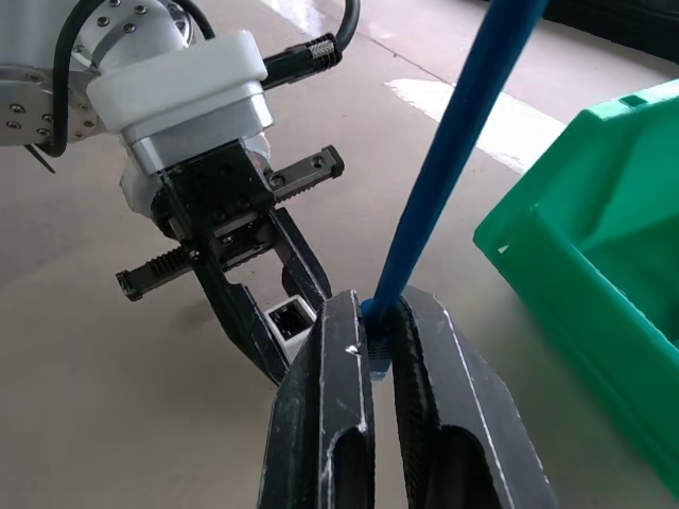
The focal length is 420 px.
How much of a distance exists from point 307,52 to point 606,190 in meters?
0.144

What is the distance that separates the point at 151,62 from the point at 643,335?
0.191 m

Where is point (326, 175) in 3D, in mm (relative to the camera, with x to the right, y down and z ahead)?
(-3, -34, 182)

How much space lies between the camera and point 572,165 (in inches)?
6.49

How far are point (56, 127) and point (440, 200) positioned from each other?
0.199 meters

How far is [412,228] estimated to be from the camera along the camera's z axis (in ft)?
0.223

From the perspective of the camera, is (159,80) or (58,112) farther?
(58,112)

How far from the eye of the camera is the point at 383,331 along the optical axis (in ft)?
0.279

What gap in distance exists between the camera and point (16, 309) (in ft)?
0.777

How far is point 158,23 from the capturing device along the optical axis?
17.2 cm

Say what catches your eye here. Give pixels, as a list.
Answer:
- blue cable (456,139)

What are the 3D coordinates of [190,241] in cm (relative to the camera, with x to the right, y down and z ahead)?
(-5.6, -0.5, 16.4)

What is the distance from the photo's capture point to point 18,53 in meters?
0.170

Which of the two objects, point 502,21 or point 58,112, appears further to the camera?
point 58,112

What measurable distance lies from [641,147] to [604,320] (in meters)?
0.077

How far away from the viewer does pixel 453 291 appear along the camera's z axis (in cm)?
21.2

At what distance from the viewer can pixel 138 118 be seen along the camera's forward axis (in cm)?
13.6

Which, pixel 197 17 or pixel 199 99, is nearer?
pixel 199 99
